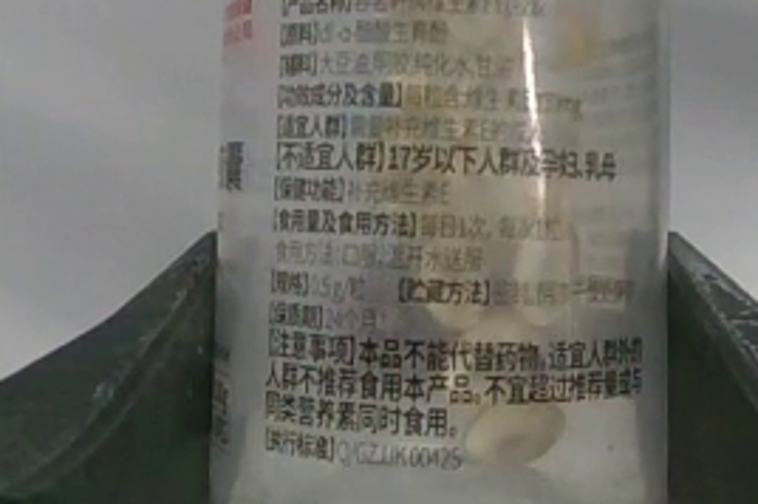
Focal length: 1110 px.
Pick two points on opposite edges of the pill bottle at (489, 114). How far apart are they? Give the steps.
Actual span ≈ 4.7 cm
Opposite edges: (222, 112), (666, 116)
Apparent span = √((666 - 222)² + (116 - 112)²) = 444 px
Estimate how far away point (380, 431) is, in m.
0.10
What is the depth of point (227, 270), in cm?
11.7
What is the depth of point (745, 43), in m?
0.43
